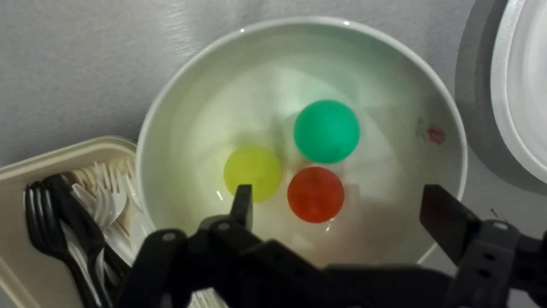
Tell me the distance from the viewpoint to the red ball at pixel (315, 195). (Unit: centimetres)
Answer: About 20.5 cm.
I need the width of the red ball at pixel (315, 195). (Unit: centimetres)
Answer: About 3.8 cm.
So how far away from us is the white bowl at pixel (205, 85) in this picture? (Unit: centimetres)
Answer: About 17.7 cm.
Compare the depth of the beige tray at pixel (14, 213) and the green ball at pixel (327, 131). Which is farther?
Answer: The beige tray.
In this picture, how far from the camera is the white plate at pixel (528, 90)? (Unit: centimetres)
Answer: About 22.0 cm.
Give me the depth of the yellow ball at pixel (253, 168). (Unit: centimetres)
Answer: About 20.4 cm.
